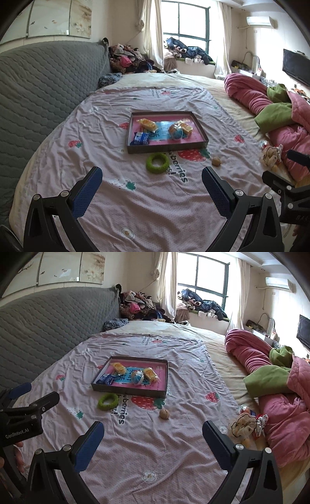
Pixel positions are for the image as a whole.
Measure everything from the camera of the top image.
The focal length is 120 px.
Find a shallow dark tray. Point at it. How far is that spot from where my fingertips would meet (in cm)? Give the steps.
Where the fingertips would meet: at (152, 164), depth ≈ 13.1 cm
Shallow dark tray: at (166, 149), depth ≈ 41.3 cm
Ahead = object depth − fingertip depth = 41.3 − 13.1 = 28.2 cm
Right of the fingertips ≈ 4.7 cm
Down from the fingertips ≈ 2.2 cm
Straight-line distance = √(ahead² + right² + down²) = √(28.2² + 4.7² + 2.2²) = 28.7 cm
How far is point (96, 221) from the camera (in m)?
0.205
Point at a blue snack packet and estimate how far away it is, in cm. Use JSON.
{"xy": [139, 139], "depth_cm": 42.9}
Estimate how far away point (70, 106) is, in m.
0.695
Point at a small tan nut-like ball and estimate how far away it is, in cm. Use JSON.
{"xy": [216, 161], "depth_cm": 34.3}
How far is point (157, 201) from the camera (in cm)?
26.6
